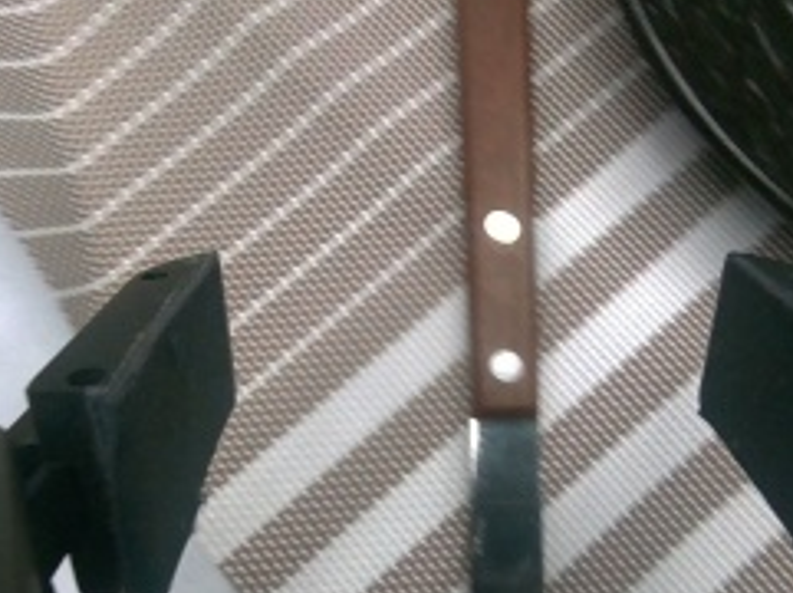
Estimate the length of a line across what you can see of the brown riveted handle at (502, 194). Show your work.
Physical size ≈ 1.4 cm
Edge pixels: (465, 196), (531, 194)
Size in the image = √((531 − 465)² + (196 − 194)²) = 66 px
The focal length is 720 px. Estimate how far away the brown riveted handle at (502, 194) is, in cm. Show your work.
Distance = focal length × physical size / size in the image = 720 × 1.4 / 66 = 15.3 cm
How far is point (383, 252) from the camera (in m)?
0.150
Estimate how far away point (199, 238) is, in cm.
15.2
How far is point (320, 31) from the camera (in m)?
0.158
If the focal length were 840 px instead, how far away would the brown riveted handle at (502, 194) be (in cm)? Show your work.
Distance = focal length × physical size / size in the image = 840 × 1.4 / 66 = 17.8 cm
